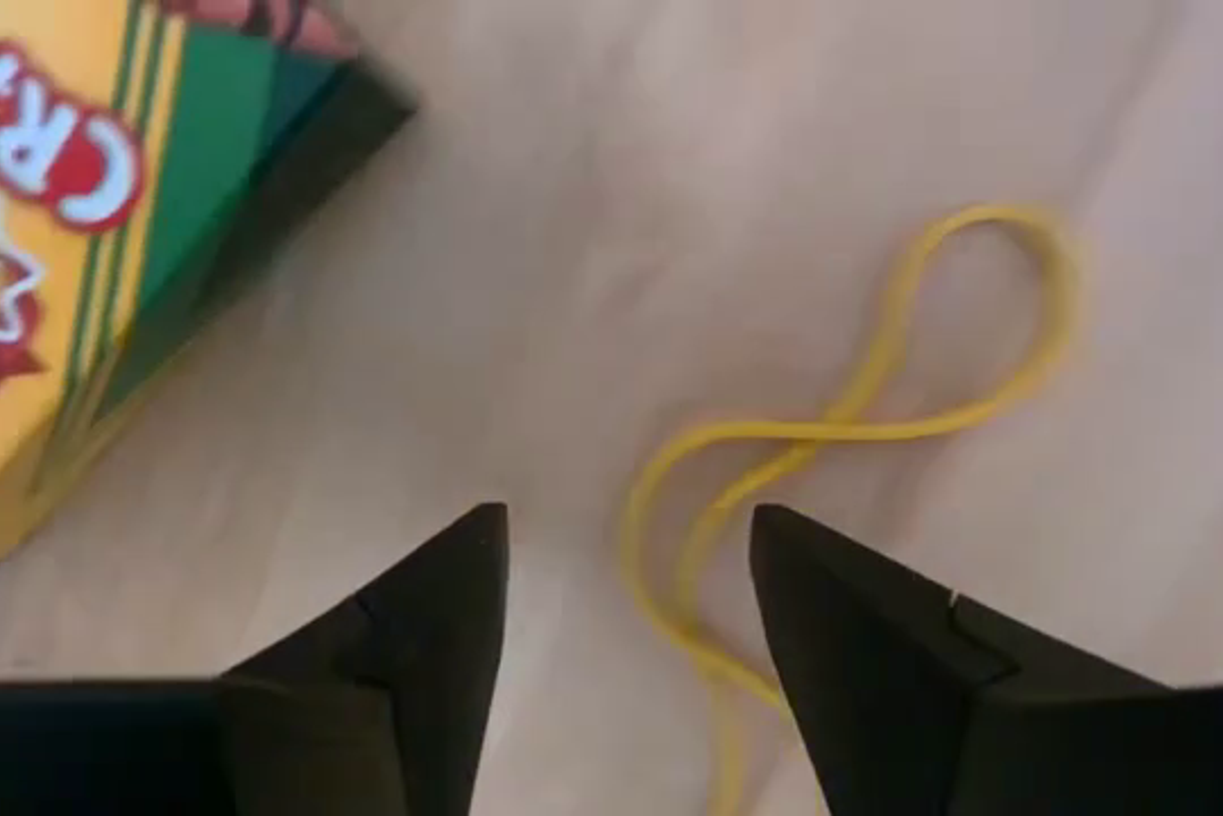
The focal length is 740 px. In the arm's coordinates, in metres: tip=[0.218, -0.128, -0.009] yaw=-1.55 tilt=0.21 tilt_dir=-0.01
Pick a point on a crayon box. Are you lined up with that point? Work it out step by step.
Crayon box: at (96, 143)
Going straight down, the gripper lands at: (631, 529)
Error right in the image ≈ -0.061 m
Error up in the image ≈ 0.052 m
Image right, in the arm's axes = (cos(yaw), sin(yaw)) = (cos(-1.55), sin(-1.55)) = (0.021, -1.000)
Image up, in the arm's axes = (-sin(yaw), cos(yaw)) = (1.000, 0.021)
Move = error right * image right + error up * image up = -0.061 * (0.021, -1.000) + 0.052 * (1.000, 0.021) = (0.051, 0.062) m
Target = tip + move = (0.218, -0.128) + (0.051, 0.062) = (0.269, -0.066) m
Length of the move = sqrt(0.051^2 + 0.062^2) = 0.080 m
Lined up (within 0.02 m)? 0.080 >= 0.02, so no
